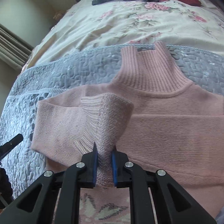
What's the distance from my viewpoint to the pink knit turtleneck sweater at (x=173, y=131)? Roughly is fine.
approximately 166 millimetres
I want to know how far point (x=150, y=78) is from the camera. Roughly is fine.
approximately 216 millimetres
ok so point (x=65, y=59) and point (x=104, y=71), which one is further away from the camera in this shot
point (x=65, y=59)
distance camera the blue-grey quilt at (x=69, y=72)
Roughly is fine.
approximately 285 millimetres
